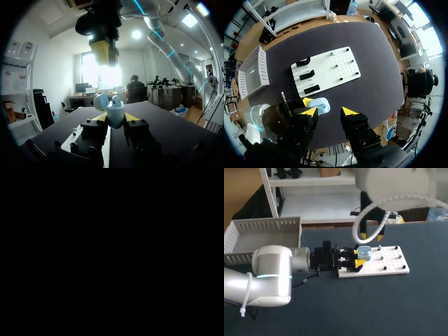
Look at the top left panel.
1. Order the case at (115, 113) and the point at (173, 86) by distance to the camera: which is closest?
The case at (115, 113)
2. Which is farther out, the point at (56, 71) or the point at (142, 80)?
The point at (142, 80)
3. What depth would a depth sensor at the camera report for the point at (149, 59)? A rough figure will do.
9 feet
